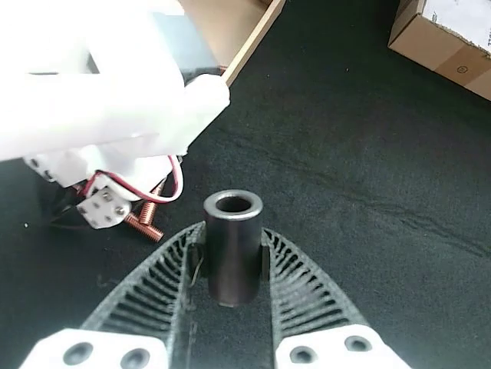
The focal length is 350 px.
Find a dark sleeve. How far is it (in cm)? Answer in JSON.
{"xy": [232, 223], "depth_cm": 11.3}
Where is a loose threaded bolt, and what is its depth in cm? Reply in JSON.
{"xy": [146, 221], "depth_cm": 28.4}
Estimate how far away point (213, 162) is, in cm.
32.4
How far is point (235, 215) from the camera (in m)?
0.113
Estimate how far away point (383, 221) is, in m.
0.344
